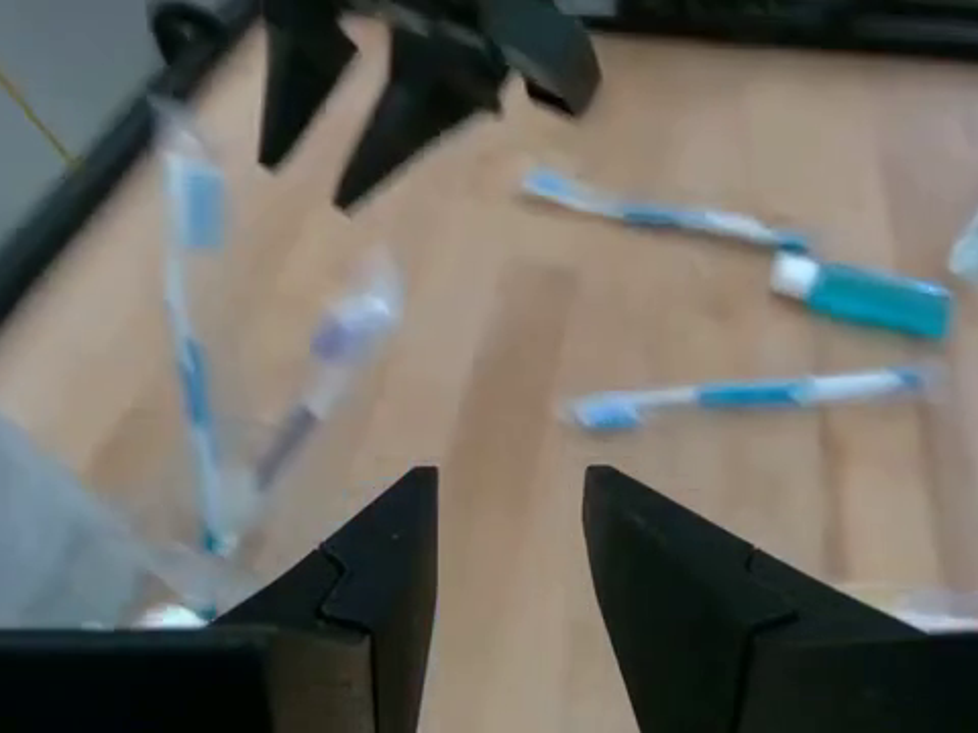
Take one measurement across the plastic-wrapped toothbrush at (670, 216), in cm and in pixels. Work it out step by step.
Real size ≈ 18.7 cm
Endpoints: (525, 182), (808, 248)
Size in pixels = √((808 − 525)² + (248 − 182)²) = 291 px
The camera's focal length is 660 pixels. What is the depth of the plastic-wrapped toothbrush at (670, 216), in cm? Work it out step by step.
Depth = focal length × real size / size in pixels = 660 × 18.7 / 291 = 42.4 cm
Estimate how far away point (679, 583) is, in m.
0.070
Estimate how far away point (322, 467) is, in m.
0.348
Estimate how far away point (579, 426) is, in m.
0.352
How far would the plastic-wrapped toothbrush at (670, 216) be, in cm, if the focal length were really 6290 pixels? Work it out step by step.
Depth = focal length × real size / size in pixels = 6290 × 18.7 / 291 = 404.2 cm
